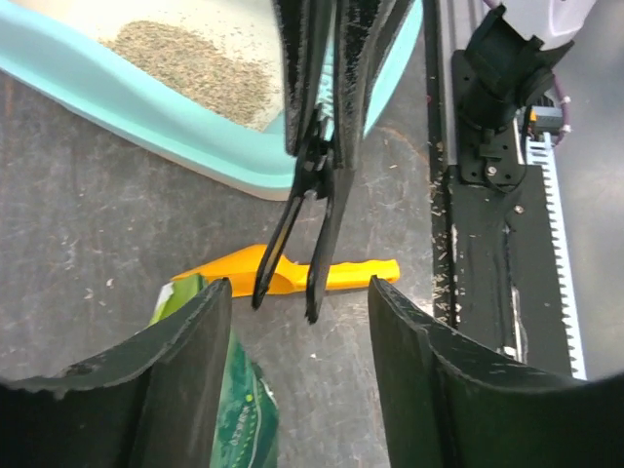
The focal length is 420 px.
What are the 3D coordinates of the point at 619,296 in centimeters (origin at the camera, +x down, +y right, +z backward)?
(6.8, 33.2, -45.6)

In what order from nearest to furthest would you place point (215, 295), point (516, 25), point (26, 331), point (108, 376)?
point (108, 376)
point (215, 295)
point (516, 25)
point (26, 331)

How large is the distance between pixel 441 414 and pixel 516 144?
20.10 inches

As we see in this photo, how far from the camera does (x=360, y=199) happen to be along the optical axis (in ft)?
1.623

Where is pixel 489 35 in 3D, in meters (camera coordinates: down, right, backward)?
(-0.194, 0.174, -0.412)

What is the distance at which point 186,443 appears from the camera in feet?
0.302

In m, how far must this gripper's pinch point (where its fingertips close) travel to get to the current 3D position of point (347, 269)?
0.291

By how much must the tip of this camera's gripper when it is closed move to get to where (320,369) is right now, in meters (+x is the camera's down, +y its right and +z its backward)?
(0.118, 0.012, -0.277)

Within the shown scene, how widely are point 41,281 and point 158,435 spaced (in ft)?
1.527

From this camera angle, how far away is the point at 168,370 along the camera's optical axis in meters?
0.079

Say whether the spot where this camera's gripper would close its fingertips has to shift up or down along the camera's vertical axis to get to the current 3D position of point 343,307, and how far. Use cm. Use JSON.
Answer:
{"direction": "down", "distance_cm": 5.9}

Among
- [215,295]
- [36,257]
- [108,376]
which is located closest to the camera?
[108,376]

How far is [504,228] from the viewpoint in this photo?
1.575ft

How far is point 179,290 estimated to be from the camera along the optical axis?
27.3cm

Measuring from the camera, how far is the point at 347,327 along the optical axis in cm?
44.2

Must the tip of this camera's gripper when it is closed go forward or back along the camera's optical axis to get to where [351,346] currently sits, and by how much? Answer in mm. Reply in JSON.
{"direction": "forward", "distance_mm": 286}

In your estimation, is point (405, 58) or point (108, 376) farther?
point (405, 58)

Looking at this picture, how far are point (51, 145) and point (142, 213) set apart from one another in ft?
0.515

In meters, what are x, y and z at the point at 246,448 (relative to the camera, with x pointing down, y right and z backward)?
(0.149, -0.046, -0.290)

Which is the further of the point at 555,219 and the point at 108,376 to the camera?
the point at 555,219

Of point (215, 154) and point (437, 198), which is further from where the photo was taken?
point (437, 198)

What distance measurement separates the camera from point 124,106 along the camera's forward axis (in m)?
0.402

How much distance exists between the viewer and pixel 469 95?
0.499 meters

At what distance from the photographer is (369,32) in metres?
0.106

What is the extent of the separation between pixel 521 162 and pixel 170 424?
0.524 meters

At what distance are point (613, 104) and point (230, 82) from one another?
19.59 inches

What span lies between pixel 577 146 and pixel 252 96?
412 millimetres
